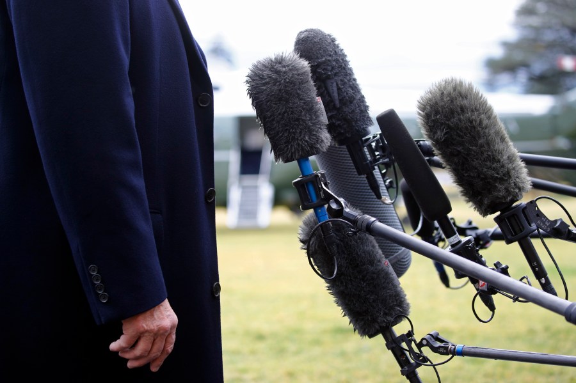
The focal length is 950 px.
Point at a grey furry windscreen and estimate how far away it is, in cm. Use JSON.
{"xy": [472, 145], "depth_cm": 133.9}
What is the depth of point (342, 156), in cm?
150.8
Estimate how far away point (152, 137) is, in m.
1.224
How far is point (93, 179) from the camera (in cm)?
111.3
